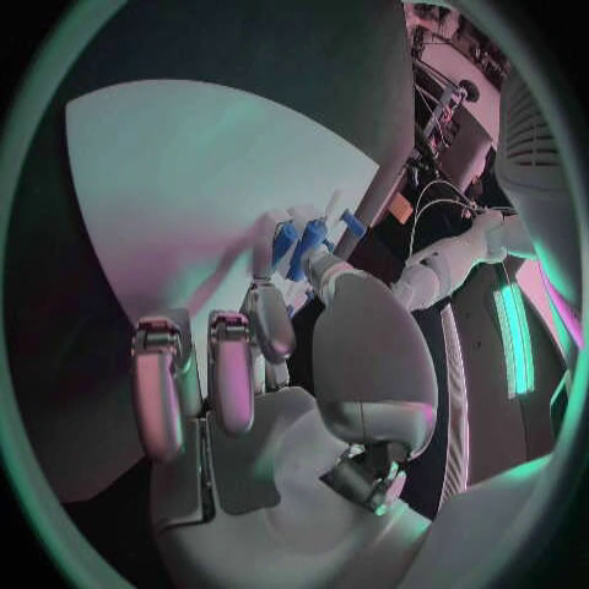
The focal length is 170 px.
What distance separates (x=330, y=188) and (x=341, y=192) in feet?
0.111

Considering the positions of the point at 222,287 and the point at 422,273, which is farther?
the point at 422,273

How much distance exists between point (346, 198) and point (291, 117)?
171mm

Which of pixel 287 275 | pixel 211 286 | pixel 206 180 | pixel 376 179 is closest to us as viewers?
pixel 206 180

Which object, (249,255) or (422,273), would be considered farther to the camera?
(422,273)

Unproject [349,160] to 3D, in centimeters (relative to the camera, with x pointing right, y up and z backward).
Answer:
(6.8, 12.5, -16.1)

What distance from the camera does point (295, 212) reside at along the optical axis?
14.0cm

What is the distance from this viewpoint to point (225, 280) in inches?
5.30

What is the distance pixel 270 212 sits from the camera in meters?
0.126

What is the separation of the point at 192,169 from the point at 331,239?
0.858ft

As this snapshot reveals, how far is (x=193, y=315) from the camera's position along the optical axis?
12.7 cm

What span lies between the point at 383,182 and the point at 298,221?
382 millimetres

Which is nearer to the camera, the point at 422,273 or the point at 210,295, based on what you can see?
the point at 210,295

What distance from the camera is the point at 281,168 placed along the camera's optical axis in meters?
0.103

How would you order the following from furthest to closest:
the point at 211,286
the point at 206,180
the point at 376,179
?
the point at 376,179
the point at 211,286
the point at 206,180

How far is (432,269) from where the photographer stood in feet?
0.994

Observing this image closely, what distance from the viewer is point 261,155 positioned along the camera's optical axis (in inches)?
3.34

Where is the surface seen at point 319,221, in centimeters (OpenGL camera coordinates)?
(2.9, 5.8, -15.6)

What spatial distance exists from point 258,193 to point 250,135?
3.5 cm

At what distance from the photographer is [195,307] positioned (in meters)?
0.123

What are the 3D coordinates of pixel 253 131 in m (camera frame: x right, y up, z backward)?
(-0.020, 0.069, -0.071)

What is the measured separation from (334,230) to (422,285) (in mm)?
236

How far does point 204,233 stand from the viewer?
91mm
